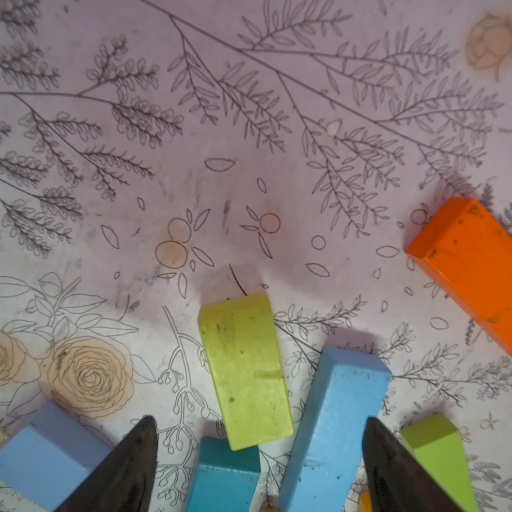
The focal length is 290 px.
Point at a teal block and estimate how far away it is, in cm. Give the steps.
Pixel: (224, 475)
Endpoints: (194, 473), (256, 486)
Span in the image = sqrt((256 - 194)^2 + (486 - 473)^2) = 63 px
Real span ≈ 2.9 cm
Depth = focal length * real span / span in the image = 290 * 2.9 / 63 = 13.3 cm
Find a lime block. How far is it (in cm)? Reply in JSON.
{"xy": [248, 373], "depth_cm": 11.7}
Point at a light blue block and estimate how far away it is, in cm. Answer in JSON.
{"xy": [333, 425], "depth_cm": 12.9}
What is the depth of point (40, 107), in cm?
10.2
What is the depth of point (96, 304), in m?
0.12
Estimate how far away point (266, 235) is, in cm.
12.0
